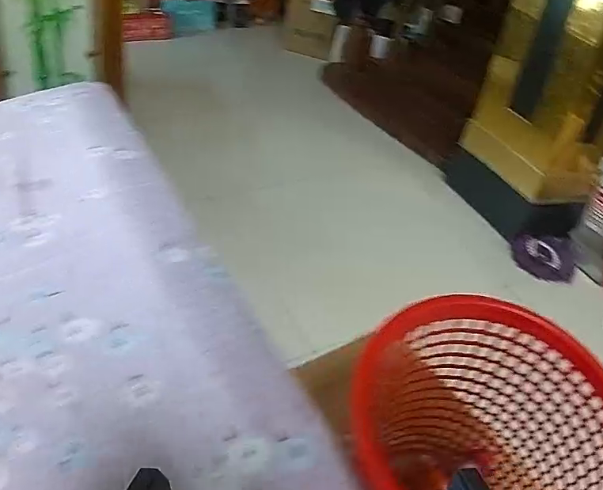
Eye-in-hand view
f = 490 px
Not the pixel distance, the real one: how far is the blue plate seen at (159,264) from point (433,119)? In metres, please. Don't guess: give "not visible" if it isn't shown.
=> not visible
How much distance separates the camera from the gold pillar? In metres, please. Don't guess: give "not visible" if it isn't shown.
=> 1.56
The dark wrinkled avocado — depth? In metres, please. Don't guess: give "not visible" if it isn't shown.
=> not visible
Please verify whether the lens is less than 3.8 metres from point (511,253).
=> yes
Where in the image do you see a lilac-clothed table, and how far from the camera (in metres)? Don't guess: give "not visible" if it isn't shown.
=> (92,298), 0.33 metres
